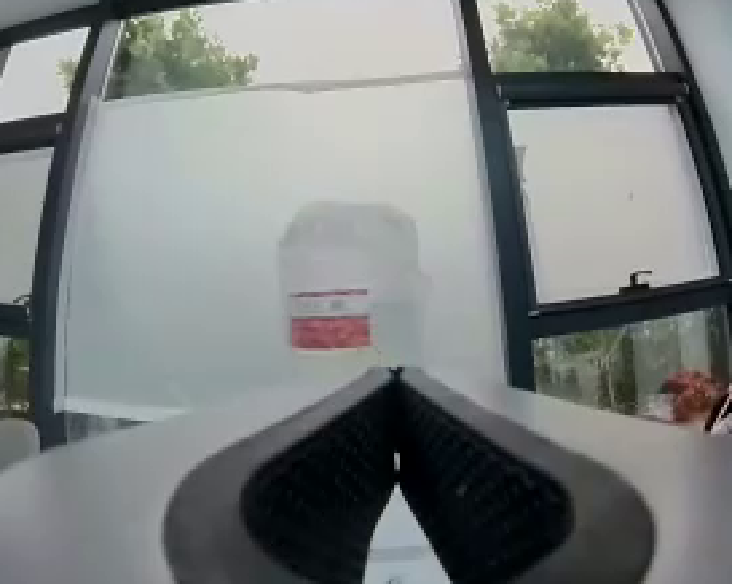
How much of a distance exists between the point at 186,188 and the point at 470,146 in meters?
1.06

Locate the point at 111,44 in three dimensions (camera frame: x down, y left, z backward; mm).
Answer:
(-1072, 1216, -1455)

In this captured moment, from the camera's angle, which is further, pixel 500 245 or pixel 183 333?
pixel 183 333

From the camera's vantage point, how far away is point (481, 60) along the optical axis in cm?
125.3

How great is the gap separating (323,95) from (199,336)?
0.98m

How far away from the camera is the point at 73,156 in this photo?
138.8 centimetres

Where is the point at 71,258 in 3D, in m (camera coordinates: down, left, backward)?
(-0.073, 1.159, -1.417)

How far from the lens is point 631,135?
1257mm

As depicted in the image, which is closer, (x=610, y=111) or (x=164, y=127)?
(x=610, y=111)

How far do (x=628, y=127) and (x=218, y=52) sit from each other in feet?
5.58

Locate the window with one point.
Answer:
(591, 191)

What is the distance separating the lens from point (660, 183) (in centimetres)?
124.9

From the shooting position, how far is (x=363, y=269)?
69.6 centimetres

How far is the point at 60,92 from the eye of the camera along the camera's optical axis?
1489mm

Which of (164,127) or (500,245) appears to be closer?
(500,245)

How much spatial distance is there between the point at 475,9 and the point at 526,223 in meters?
0.86

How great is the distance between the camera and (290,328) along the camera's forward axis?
0.74m

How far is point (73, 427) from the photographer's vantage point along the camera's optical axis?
4.686 feet
